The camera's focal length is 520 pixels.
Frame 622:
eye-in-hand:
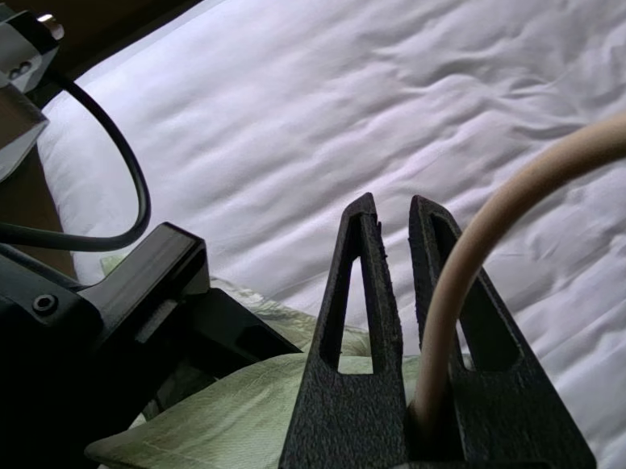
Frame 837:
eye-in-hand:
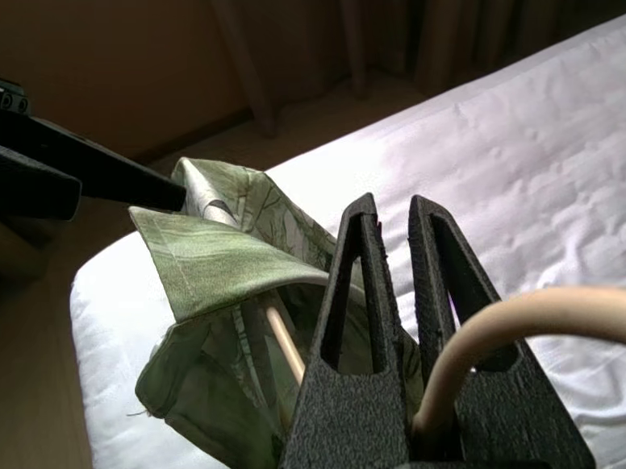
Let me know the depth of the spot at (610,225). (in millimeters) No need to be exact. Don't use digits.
Six hundred eighty-three millimetres
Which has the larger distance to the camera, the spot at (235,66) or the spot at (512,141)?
The spot at (235,66)
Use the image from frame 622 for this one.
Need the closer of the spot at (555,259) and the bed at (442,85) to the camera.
The spot at (555,259)
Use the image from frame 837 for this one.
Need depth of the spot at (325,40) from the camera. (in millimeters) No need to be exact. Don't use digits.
One thousand eight hundred eight millimetres
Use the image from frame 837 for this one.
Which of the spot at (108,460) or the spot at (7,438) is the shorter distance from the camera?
The spot at (108,460)
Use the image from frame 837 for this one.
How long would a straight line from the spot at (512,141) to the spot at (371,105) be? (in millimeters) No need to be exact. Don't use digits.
One thousand one hundred thirty-four millimetres
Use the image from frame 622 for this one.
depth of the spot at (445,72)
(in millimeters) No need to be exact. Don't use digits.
Five hundred forty-nine millimetres
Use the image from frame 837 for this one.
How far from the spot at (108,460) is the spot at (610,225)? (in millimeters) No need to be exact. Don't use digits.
Seven hundred twenty-eight millimetres
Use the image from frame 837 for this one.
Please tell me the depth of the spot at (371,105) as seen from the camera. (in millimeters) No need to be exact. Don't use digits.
One thousand eight hundred fifty-five millimetres
